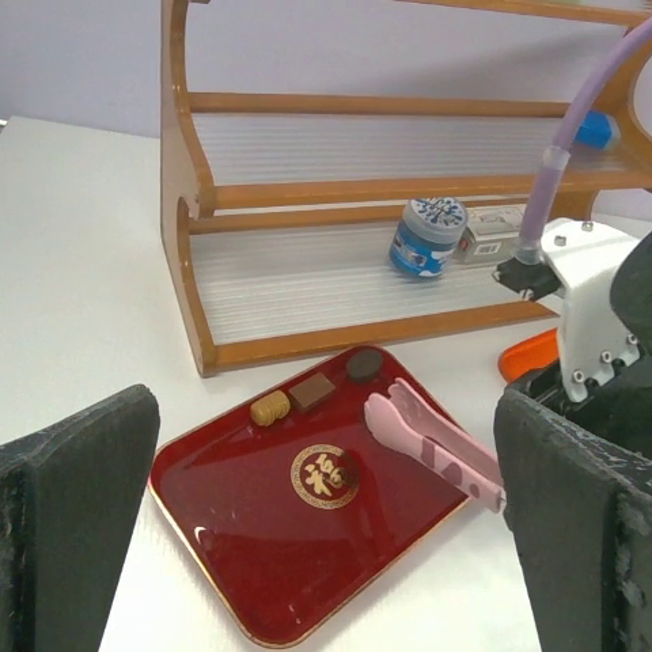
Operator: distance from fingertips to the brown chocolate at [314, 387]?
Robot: 0.357 meters.
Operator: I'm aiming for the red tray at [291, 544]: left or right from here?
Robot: Left.
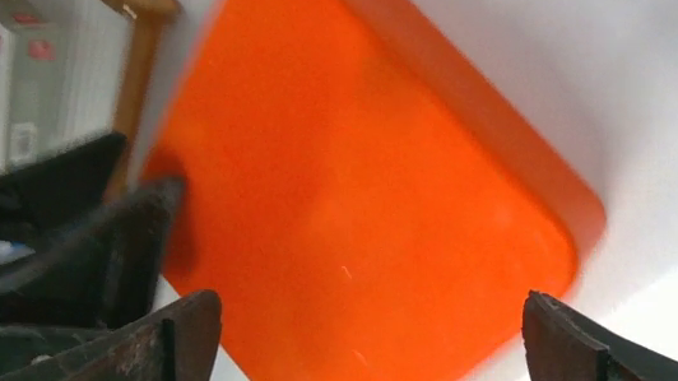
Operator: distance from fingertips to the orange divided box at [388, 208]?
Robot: 0.077 meters.
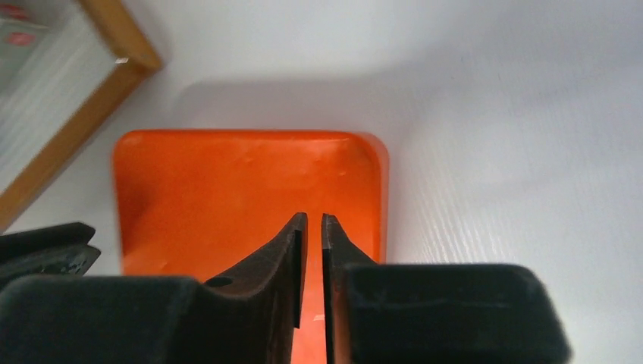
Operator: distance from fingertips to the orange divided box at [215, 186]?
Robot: 0.084 meters.
